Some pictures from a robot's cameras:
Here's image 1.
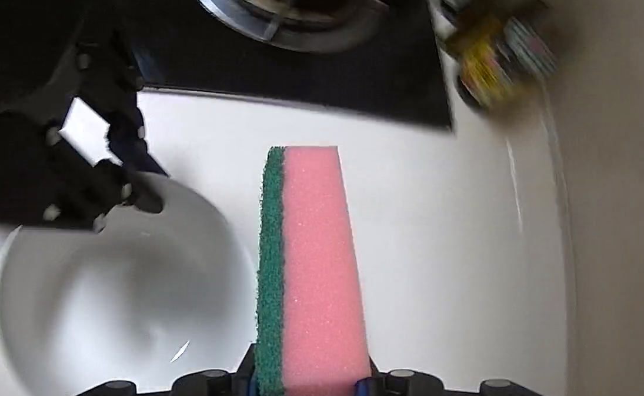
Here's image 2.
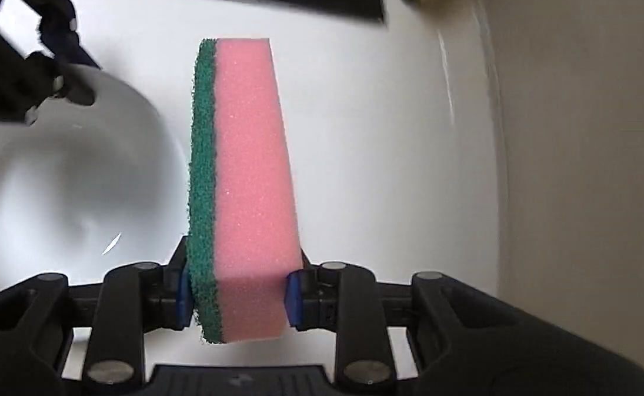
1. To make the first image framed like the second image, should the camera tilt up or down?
down
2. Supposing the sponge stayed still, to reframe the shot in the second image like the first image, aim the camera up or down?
up
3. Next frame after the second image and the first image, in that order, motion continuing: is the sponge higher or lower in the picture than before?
lower
